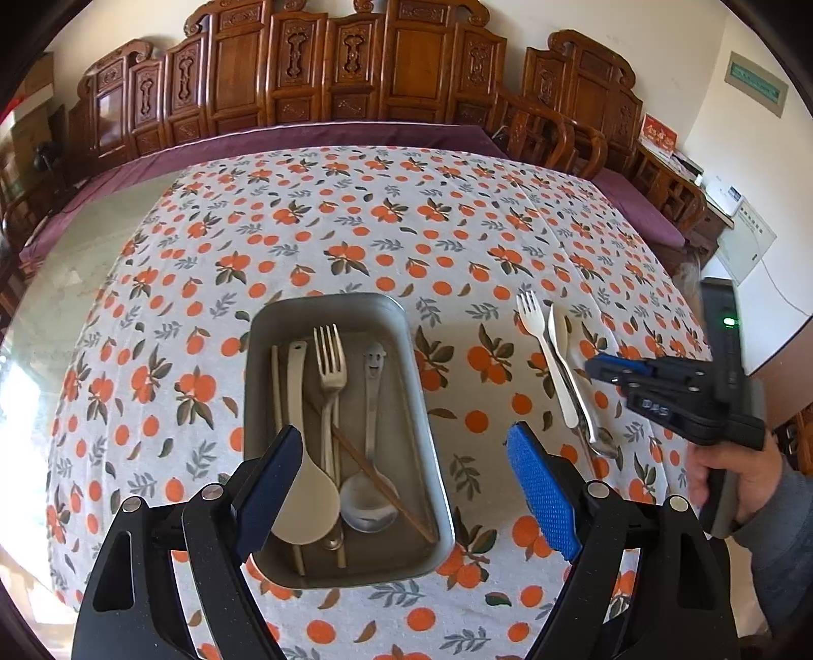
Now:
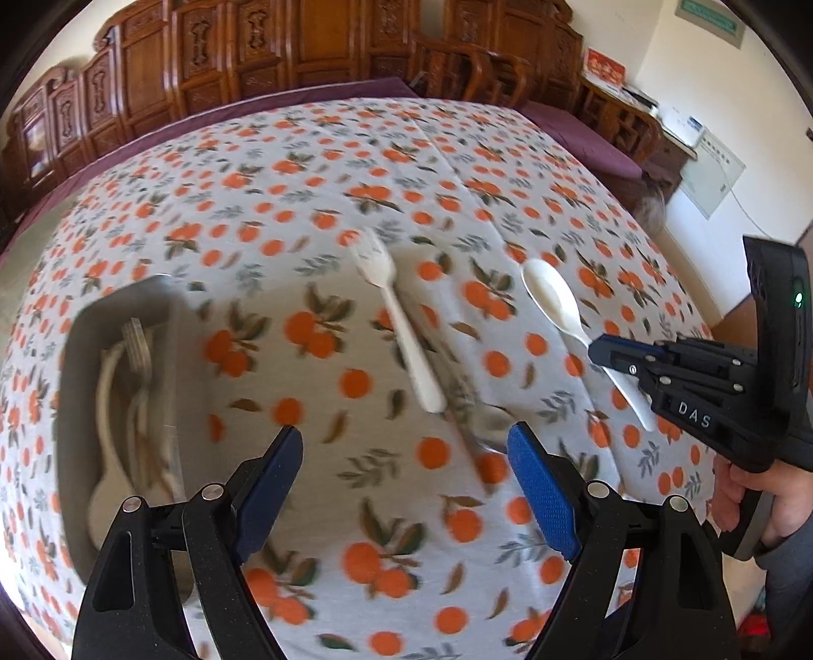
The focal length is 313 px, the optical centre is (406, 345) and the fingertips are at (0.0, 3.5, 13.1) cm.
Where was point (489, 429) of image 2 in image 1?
[599, 443]
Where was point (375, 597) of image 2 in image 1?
[531, 558]
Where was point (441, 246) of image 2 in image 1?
[563, 311]
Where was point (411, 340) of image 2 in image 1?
[560, 377]
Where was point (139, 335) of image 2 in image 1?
[337, 340]
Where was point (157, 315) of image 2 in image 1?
[352, 325]
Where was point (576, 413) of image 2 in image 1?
[644, 438]
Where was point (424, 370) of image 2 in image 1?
[568, 399]
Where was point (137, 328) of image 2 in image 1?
[334, 333]
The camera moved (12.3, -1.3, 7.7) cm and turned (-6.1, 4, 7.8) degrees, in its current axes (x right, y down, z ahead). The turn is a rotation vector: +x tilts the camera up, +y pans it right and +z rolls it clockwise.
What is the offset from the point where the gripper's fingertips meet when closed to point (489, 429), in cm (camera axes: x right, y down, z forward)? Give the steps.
Same point in image 1: (599, 443)
Lens distortion: too large to triangulate
Depth by eye ≈ 19.5 cm
Right of the camera ≈ 5.5 cm
Down from the camera ≈ 5.5 cm
Offset = (right, down, depth) − fingertips = (5.5, 5.5, 19.5) − (0.0, 3.5, 13.1) = (5.5, 2.0, 6.4) cm
Between the fingers? no
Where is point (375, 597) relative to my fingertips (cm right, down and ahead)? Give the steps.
Same point in image 1: (531, 558)
Lens distortion: too large to triangulate
Depth by eye ≈ 13.7 cm
Right of the camera ≈ -1.8 cm
Down from the camera ≈ 14.6 cm
Offset = (right, down, depth) − fingertips = (-1.8, 14.6, 13.7) − (0.0, 3.5, 13.1) = (-1.8, 11.1, 0.6) cm
Between the fingers? no
